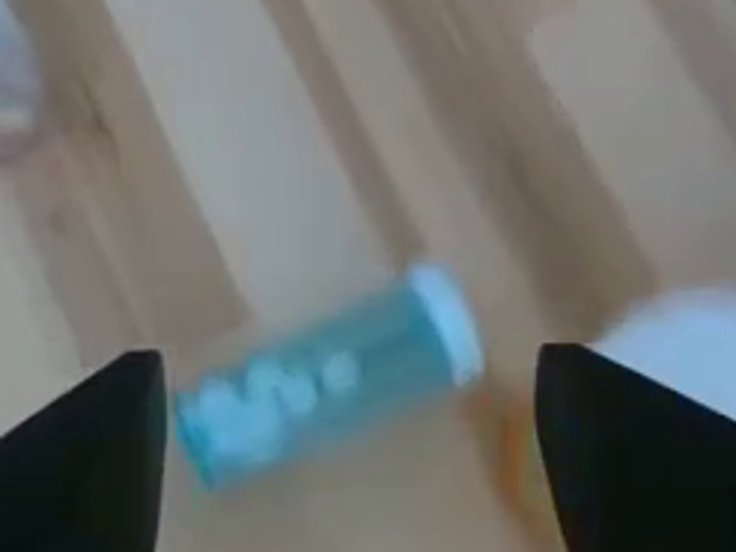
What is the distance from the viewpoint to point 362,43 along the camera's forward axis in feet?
0.76

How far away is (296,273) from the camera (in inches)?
8.57

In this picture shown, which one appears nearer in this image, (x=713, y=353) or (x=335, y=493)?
(x=713, y=353)

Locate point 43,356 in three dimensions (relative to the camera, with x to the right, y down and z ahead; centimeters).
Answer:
(-7.2, 1.8, 20.9)

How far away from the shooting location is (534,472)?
0.20 metres

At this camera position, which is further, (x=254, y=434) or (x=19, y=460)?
(x=254, y=434)

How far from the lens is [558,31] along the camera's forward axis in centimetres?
23.5

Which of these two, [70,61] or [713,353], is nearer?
[713,353]

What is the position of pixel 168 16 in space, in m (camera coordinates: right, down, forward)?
(-0.049, -0.063, 0.228)

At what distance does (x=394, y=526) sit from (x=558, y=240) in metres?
0.07

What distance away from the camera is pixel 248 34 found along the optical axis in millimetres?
228

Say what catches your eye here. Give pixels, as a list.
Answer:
- round white cap (695, 377)

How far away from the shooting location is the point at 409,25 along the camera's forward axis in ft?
0.76

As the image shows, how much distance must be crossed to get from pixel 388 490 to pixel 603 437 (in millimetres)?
123

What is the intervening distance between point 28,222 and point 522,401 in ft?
0.39

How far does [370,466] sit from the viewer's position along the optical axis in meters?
0.21

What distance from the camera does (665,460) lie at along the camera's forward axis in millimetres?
81

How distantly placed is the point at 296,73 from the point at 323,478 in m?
0.09
